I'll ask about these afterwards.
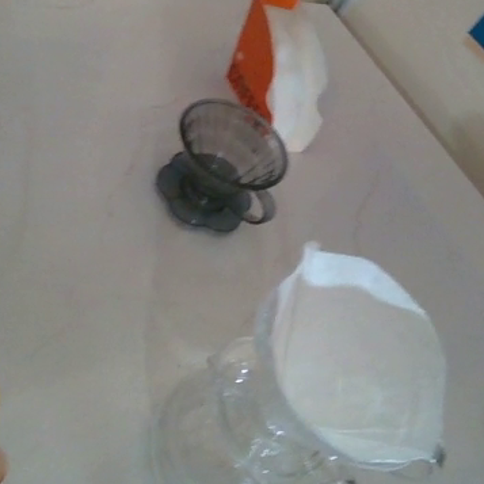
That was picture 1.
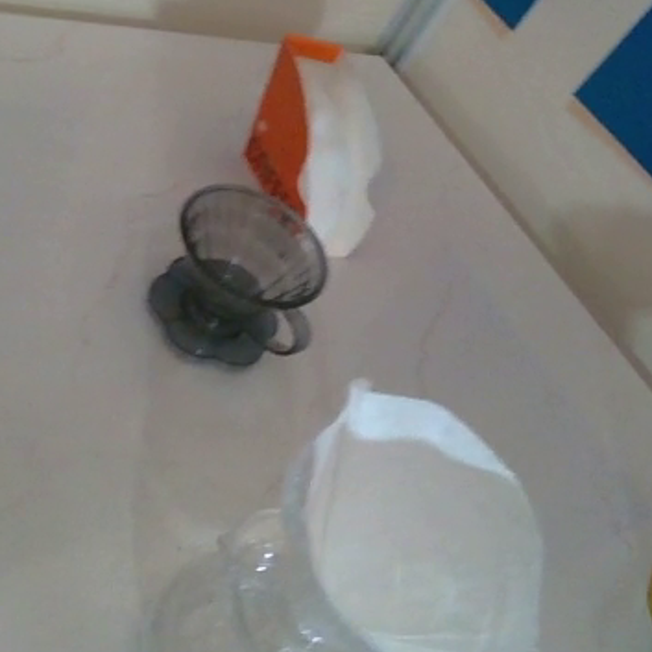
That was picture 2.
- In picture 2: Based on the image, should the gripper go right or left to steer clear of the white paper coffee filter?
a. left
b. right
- a
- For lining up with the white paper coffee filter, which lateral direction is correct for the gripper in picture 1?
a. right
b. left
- a
